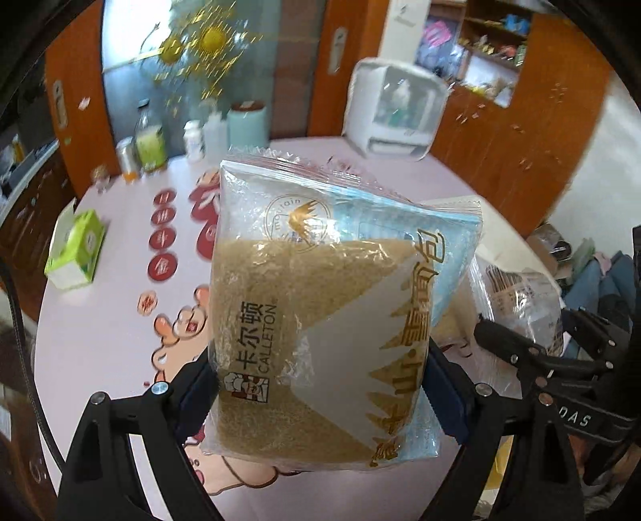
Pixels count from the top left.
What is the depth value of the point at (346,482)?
19.1 cm.

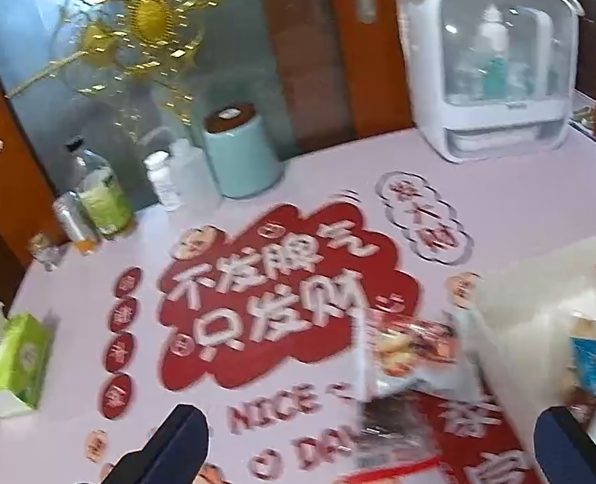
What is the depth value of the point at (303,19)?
63.4 cm.

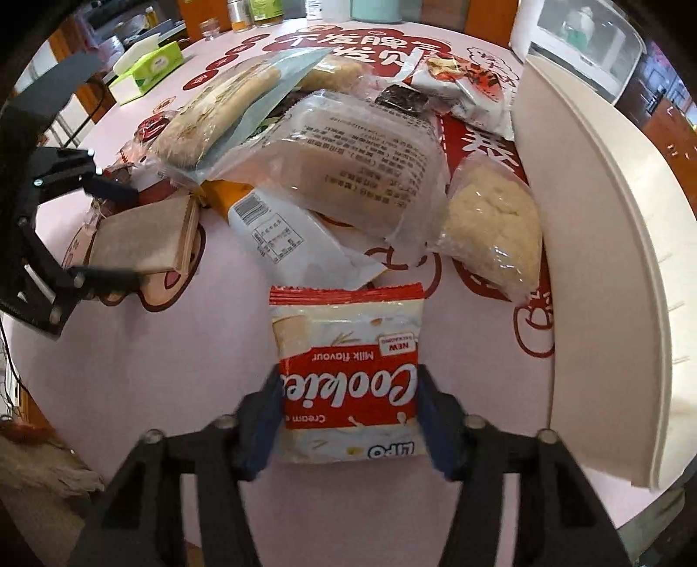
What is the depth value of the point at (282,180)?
11.8 cm.

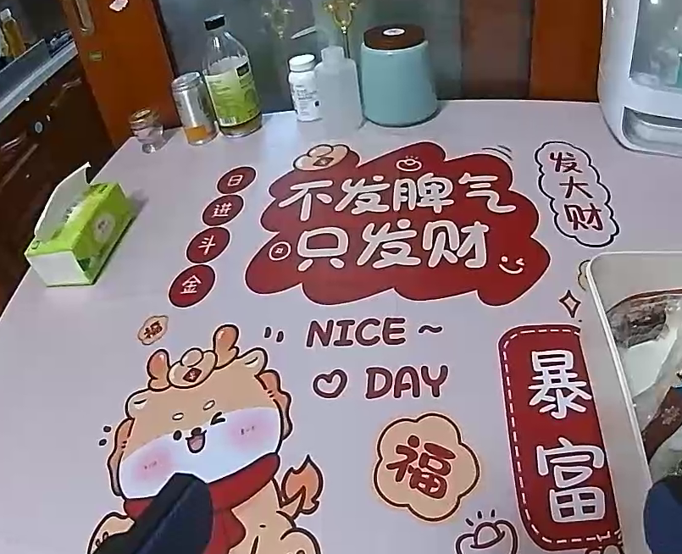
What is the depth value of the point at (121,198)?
65.4 cm.

